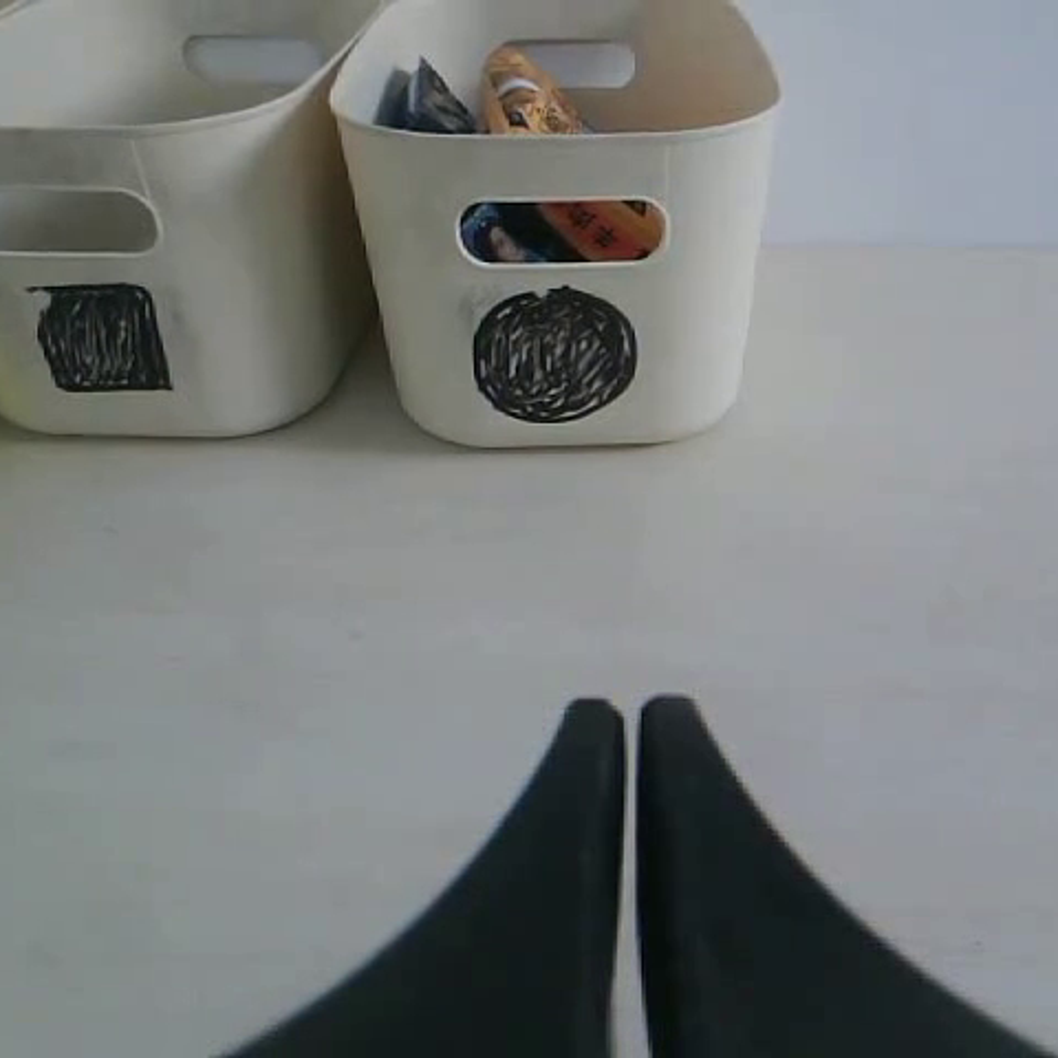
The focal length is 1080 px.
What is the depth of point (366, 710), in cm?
36.2
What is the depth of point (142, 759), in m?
0.34
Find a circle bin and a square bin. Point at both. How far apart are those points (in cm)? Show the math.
Circle bin: pixel (671, 309), depth ≈ 44.1 cm
Square bin: pixel (228, 333), depth ≈ 45.7 cm
Gap in the image plane ≈ 18.5 cm
Depth gap = 45.7 − 44.1 = 1.6 cm
Straight-line distance = √(gap in the image plane² + depth gap²) = √(18.5² + 1.6²) = 18.6 cm
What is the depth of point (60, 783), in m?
0.34
